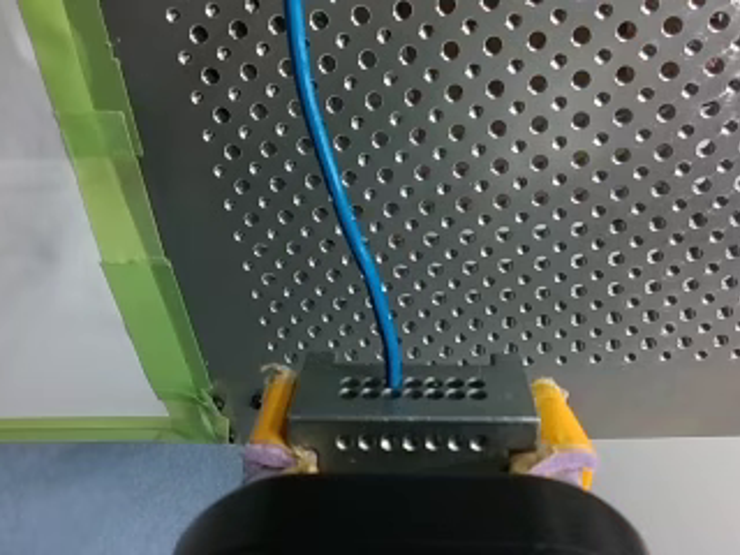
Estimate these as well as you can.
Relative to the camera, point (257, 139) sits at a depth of 37.0 centimeters.
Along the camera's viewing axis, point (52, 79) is 36.9 centimeters out.
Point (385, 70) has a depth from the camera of 34.1 centimeters.
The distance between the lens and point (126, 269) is 42.8 centimeters.
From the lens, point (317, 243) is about 39.9 centimeters away.
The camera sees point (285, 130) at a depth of 36.8 centimeters.
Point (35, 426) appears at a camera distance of 52.9 centimeters.
